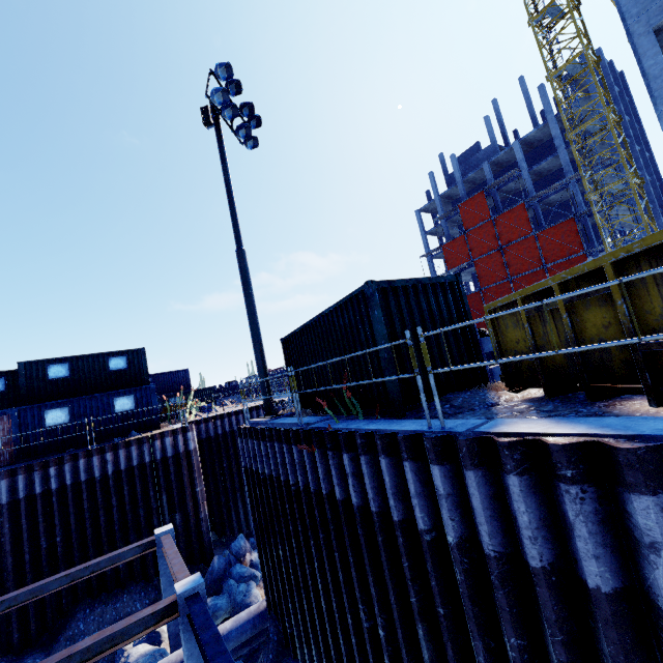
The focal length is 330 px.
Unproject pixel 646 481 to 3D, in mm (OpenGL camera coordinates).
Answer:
(2390, -1134, -2512)

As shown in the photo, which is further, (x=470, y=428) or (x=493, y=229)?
(x=493, y=229)

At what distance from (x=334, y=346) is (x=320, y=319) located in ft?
3.00

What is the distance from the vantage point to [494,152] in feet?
151

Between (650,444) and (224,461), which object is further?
(224,461)

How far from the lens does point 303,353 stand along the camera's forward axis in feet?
32.6

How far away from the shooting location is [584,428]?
3.20 m

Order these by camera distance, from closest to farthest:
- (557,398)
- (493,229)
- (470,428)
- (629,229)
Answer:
(470,428) → (557,398) → (493,229) → (629,229)

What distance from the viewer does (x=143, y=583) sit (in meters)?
15.0

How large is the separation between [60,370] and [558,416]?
23.6m

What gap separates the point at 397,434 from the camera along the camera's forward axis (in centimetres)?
472

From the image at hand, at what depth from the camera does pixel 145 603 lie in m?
14.4

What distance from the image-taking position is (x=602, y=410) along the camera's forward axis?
374 cm

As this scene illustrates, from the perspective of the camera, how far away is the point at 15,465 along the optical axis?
48.6 feet

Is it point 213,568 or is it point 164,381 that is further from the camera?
point 164,381

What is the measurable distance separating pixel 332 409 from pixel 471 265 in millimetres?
44173

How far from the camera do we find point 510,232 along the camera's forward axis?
3969 centimetres

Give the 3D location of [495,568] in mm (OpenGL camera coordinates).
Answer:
(1789, -2579, -3611)

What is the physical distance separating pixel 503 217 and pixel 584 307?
42.4 meters

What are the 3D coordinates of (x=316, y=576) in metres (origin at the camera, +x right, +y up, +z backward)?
(-0.34, -5.47, -7.40)

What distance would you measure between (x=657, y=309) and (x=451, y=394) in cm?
365

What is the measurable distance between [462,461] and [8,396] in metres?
25.7

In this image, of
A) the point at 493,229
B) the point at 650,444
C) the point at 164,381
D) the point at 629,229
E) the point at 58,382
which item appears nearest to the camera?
the point at 650,444
